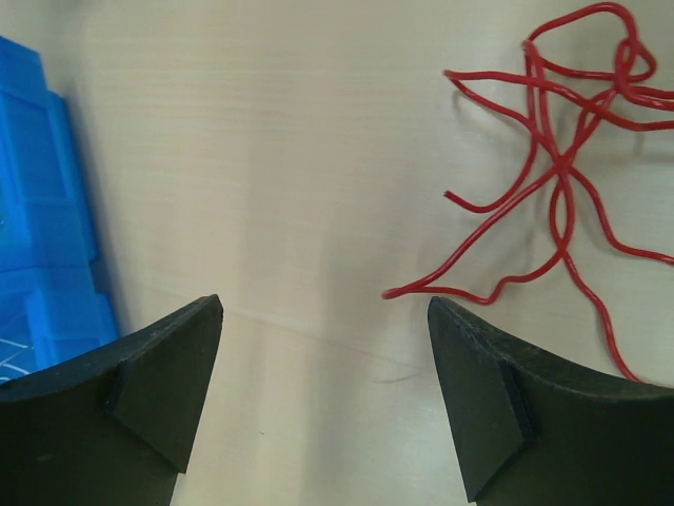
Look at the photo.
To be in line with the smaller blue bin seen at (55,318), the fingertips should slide 5.9 in to the left.
